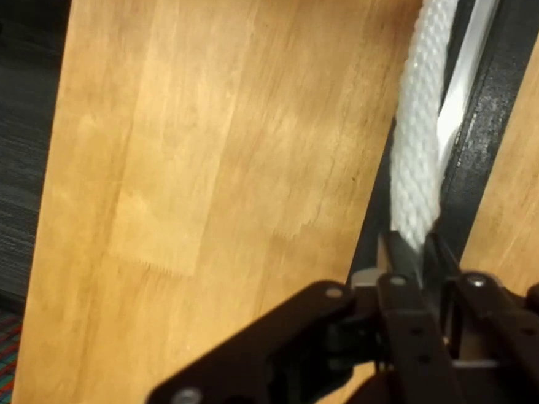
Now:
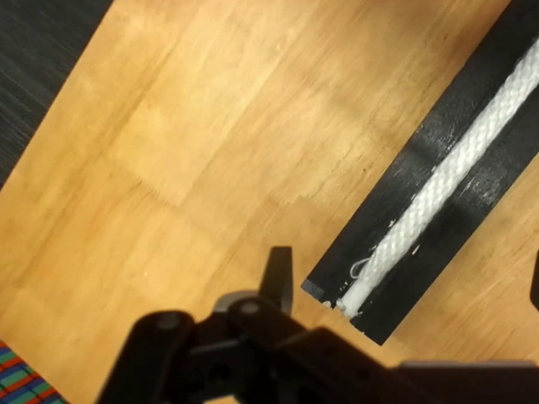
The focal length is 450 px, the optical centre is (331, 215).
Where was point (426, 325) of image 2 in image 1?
hidden
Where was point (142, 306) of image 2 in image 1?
hidden
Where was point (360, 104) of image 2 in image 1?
[325, 119]
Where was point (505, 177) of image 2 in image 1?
[490, 143]
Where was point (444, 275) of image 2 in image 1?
[464, 248]
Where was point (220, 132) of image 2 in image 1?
[205, 193]
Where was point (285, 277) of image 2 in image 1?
on the gripper
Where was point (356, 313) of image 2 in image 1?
hidden
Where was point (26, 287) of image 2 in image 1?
[84, 399]
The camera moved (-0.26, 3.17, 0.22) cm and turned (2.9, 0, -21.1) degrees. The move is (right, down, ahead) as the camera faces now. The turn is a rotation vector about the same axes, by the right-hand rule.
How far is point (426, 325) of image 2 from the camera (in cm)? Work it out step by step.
In image 1: hidden, so can't triangulate
Depth ≈ 34.9 cm
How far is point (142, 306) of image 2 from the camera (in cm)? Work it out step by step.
In image 1: hidden, so can't triangulate
Depth ≈ 39.3 cm
